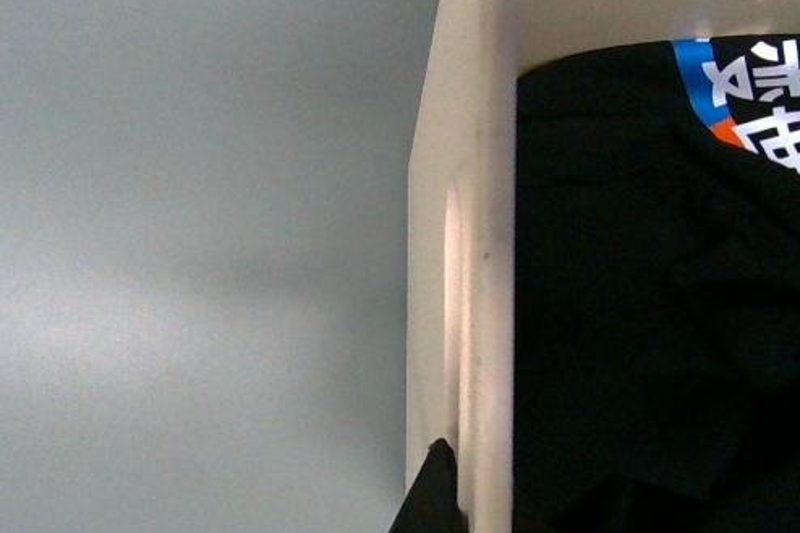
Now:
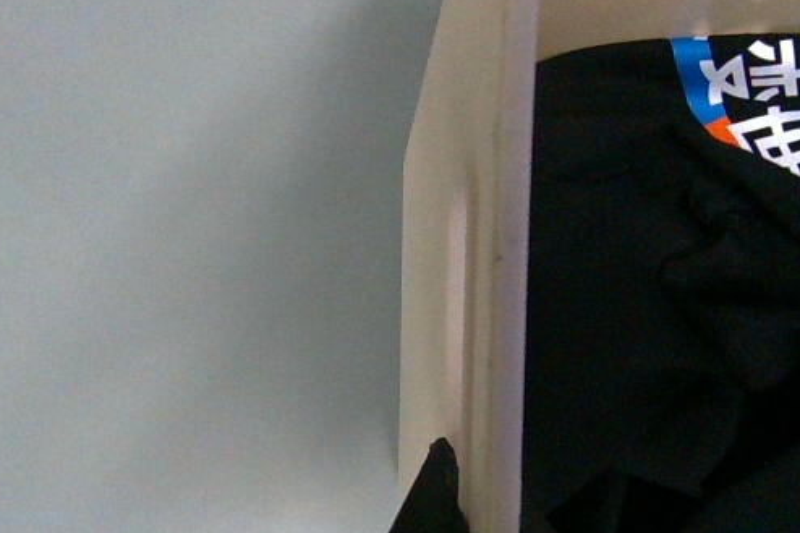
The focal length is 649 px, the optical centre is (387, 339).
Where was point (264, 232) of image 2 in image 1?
[249, 230]
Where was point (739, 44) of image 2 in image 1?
[741, 45]
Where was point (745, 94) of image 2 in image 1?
[749, 95]
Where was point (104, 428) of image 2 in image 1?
[86, 433]
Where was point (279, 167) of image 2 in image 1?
[263, 162]
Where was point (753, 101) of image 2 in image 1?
[758, 102]
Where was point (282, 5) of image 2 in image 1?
out of view
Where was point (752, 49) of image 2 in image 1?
[755, 50]
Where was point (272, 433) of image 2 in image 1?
[260, 437]
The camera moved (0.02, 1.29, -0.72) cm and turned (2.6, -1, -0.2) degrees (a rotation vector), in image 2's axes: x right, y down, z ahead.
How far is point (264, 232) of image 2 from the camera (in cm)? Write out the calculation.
Match in image 1: (249, 230)
Lens distortion: small
With the camera's turn undone = (249, 230) rotated by (-2.6, 1, 0.2) degrees = (262, 260)
Parallax in y = 260 - 232 = 28 px
Pixels from centre = 260 - 339 = -79 px
Depth = (focal length × move down - pixels from centre × move ahead) / parallax = (649 × 1.29 - (-79) × (-0.72)) / 28 = (837.21 - 56.88) / 28 = 780.33 / 28 = 27.9 cm
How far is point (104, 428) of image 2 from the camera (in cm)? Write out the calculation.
Match in image 1: (86, 433)
Lens distortion: small
With the camera's turn undone = (86, 433) rotated by (-2.6, 1, 0.2) degrees = (97, 461)
Parallax in y = 461 - 428 = 33 px
Pixels from centre = 461 - 339 = 122 px
Depth = (focal length × move down - pixels from centre × move ahead) / parallax = (649 × 1.29 - 122 × (-0.72)) / 33 = (837.21 - (-87.84)) / 33 = 925.05 / 33 = 28.0 cm
